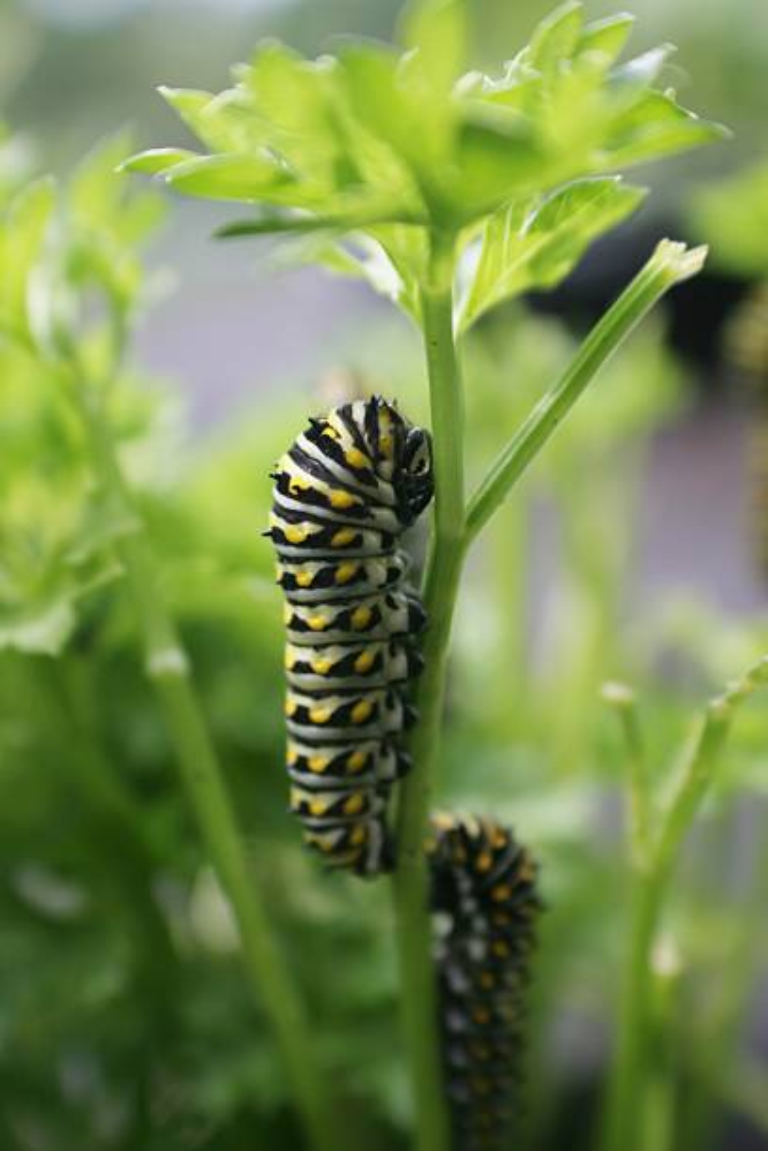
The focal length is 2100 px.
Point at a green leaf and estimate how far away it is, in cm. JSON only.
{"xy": [543, 241], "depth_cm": 16.3}
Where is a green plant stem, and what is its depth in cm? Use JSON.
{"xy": [580, 373], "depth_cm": 15.9}
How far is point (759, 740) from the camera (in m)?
0.219
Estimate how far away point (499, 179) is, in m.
0.135
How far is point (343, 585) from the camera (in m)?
0.173
